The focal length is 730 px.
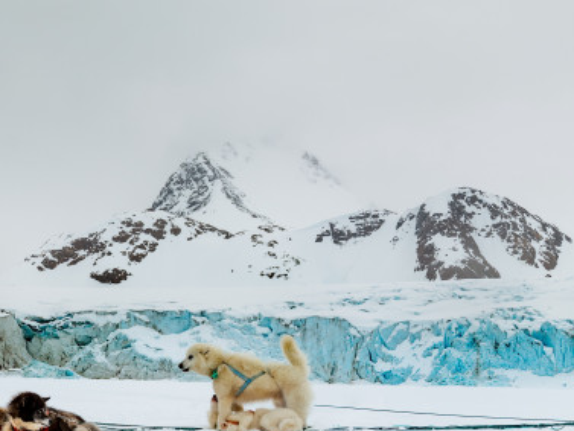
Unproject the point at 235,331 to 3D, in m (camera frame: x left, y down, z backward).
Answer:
(2.26, 4.87, -30.93)

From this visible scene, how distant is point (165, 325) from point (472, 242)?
39494mm

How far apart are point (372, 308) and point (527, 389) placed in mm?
9624

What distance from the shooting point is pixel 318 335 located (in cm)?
3085

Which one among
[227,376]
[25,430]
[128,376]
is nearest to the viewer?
[25,430]

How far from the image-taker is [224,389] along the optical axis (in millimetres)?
7885

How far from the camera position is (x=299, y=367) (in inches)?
324

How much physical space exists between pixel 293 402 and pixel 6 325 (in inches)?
1050

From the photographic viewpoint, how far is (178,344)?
30.4 metres

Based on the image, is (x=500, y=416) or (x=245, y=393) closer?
(x=245, y=393)

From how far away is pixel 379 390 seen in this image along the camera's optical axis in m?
20.3

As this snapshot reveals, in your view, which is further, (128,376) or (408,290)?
(408,290)

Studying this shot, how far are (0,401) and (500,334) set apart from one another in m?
20.9

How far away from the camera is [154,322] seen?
31344 millimetres

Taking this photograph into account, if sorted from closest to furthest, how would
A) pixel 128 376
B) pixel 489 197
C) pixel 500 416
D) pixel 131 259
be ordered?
pixel 500 416, pixel 128 376, pixel 131 259, pixel 489 197

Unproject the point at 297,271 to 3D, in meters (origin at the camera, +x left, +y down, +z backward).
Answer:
(-0.65, 4.48, -59.20)

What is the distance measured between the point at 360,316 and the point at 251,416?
24234 mm

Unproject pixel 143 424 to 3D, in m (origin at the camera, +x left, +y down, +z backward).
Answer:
(1.90, 2.75, -9.49)

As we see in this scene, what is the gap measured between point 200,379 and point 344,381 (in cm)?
721

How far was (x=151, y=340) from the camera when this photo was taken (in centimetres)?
3036

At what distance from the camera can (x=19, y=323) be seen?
104 feet

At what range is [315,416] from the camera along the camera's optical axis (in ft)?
38.7
